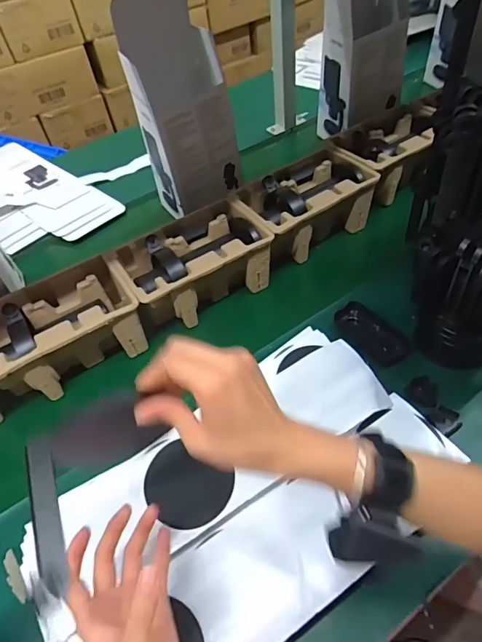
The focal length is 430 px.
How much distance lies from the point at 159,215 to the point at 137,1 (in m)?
0.36

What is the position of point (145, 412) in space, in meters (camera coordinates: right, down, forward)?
(-0.071, 0.068, 0.322)

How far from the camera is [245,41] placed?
218.0 cm

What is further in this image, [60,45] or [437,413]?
[60,45]

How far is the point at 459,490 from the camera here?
15.40 inches

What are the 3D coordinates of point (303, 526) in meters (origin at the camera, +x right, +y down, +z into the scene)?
(0.061, 0.202, 0.424)

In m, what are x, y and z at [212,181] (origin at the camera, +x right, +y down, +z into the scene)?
(-0.054, -0.267, 0.823)

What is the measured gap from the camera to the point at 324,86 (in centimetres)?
95.7

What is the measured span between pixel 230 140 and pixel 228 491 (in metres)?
0.62

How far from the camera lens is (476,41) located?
0.47 meters

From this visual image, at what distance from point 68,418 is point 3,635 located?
0.876 feet

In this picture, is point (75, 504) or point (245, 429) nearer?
point (245, 429)

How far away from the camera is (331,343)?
21.96 inches

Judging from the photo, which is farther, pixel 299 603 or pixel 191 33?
pixel 191 33

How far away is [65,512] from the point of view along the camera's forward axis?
18.24 inches

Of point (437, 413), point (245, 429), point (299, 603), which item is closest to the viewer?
point (245, 429)

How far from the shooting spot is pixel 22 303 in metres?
0.63

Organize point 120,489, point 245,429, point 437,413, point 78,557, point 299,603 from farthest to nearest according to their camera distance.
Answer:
point 437,413
point 120,489
point 299,603
point 78,557
point 245,429

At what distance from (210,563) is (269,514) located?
73 millimetres

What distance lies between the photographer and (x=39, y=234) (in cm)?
89.0

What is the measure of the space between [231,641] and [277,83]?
107.3 centimetres

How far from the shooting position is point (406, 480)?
33.0 cm

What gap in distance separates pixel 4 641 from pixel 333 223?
736 mm
